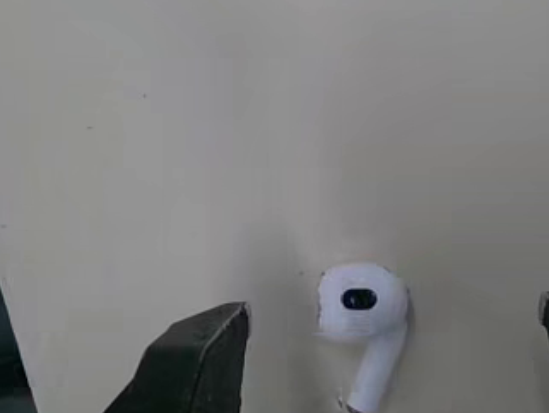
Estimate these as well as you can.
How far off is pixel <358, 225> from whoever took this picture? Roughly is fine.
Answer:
Maybe 0.12 meters.
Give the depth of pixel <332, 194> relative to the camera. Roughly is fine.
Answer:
Pixel <332, 194> sits about 0.12 meters away.
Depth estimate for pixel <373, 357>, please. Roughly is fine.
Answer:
The camera is 0.12 meters from pixel <373, 357>.
